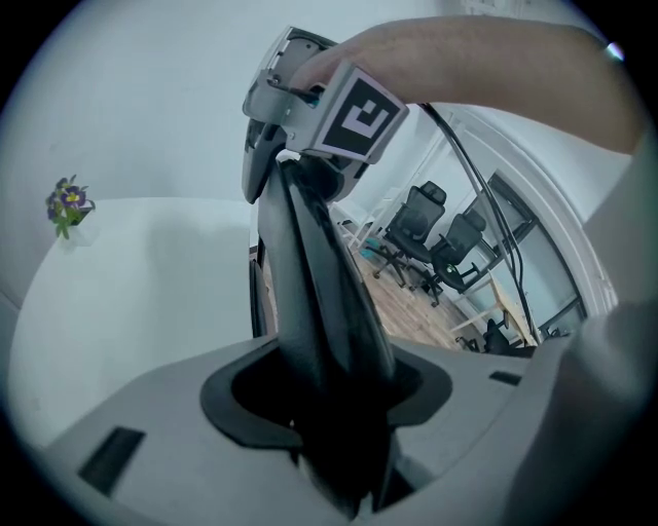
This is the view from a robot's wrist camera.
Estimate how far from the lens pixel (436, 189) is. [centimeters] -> approx. 155.5 cm
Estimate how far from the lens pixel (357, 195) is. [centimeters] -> approx. 182.5 cm
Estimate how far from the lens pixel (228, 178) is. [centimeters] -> approx. 67.8 cm
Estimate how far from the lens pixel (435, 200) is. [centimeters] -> approx. 160.7 cm
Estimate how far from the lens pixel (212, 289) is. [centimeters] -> approx. 22.3 cm
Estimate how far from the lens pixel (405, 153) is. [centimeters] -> approx. 181.7 cm
